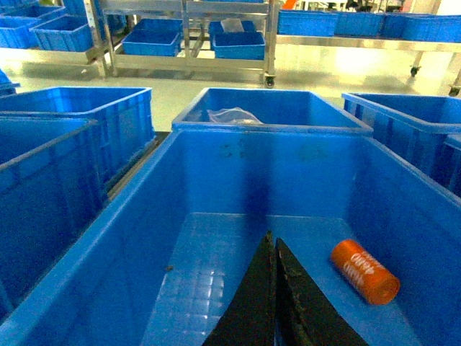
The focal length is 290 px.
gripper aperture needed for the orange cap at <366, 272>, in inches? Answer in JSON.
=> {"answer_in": 1.7}
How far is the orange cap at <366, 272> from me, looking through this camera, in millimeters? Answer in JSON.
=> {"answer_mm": 349}
